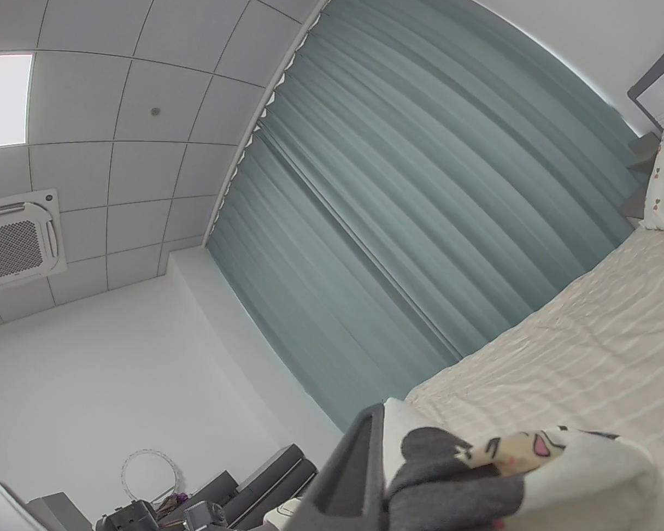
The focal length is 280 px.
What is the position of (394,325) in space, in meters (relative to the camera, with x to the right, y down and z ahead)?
(0.446, 0.441, 1.997)

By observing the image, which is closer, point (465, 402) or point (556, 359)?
point (556, 359)

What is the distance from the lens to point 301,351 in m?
2.708

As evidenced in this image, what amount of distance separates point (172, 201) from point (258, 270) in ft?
3.483

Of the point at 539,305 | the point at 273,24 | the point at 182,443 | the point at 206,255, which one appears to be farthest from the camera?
the point at 206,255

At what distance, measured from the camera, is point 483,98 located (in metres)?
1.284

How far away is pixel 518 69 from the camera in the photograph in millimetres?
1118

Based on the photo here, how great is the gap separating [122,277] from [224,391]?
1632 mm

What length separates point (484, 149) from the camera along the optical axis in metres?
1.357

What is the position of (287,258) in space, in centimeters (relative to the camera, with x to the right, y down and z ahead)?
(-39.6, -5.9, 251.0)

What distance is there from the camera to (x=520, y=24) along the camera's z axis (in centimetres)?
97.3

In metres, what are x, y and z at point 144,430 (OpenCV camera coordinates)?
(-1.726, 1.444, 2.117)

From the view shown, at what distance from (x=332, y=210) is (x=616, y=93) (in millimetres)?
1867

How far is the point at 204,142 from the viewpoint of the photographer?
2.238 m

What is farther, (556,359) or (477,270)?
(477,270)

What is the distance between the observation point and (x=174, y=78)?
161.2cm

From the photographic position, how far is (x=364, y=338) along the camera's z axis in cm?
220.2

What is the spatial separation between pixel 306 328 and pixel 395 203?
1.417 meters

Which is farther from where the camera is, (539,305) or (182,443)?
(182,443)

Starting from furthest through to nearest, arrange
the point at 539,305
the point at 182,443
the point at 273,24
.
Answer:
the point at 182,443 → the point at 273,24 → the point at 539,305

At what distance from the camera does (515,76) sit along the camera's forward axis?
114.3cm

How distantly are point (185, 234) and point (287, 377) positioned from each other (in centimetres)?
188.2

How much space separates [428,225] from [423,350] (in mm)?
888
